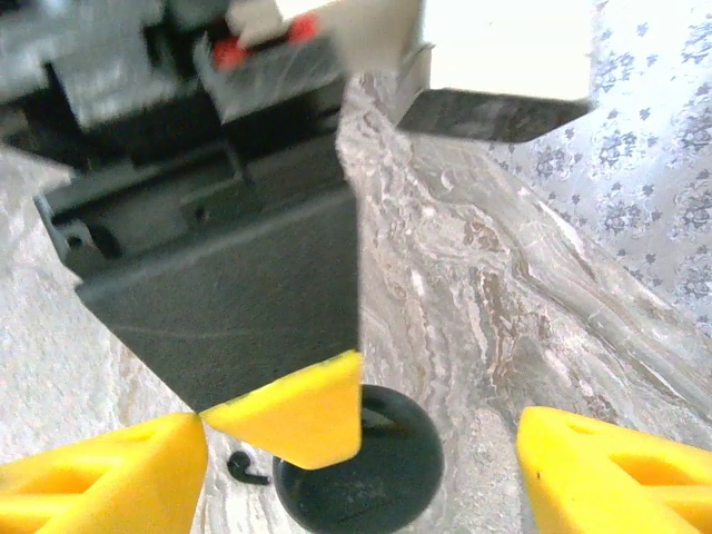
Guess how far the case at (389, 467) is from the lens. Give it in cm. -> Roughly 11.4 cm from the viewpoint.
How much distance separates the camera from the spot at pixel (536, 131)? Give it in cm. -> Estimated at 11.3 cm.
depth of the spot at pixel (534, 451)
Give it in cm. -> Looks like 8.7 cm.
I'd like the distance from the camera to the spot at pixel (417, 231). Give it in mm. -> That's 494 mm.
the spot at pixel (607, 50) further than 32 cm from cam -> yes
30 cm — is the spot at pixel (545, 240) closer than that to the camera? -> no
